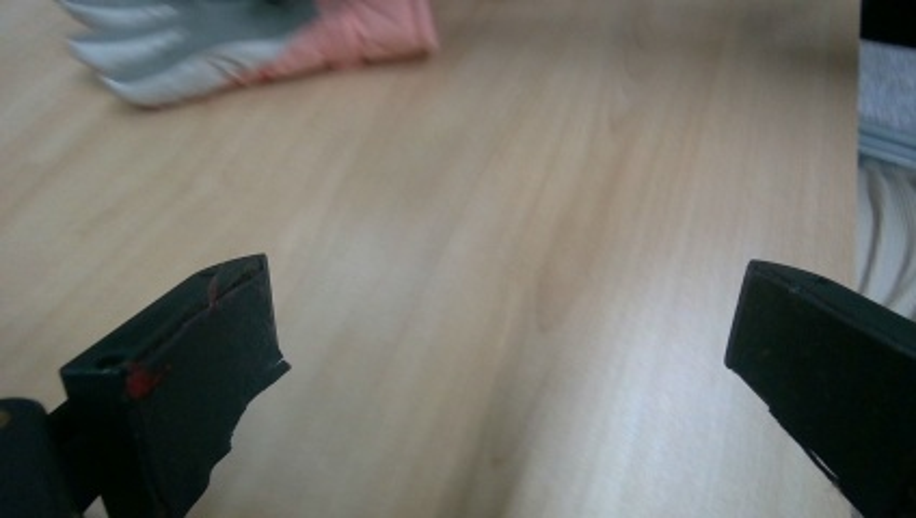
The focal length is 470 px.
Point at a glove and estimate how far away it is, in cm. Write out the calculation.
Location: (173, 50)
Edge pixels: (74, 52), (428, 52)
Size in pixels = 428 - 74 = 354 px
Actual size ~ 20.0 cm
Depth = focal length * actual size / size in pixels = 470 * 20.0 / 354 = 26.6 cm
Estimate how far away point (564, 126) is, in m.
0.263
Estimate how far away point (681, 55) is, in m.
0.292
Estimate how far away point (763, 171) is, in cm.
24.7
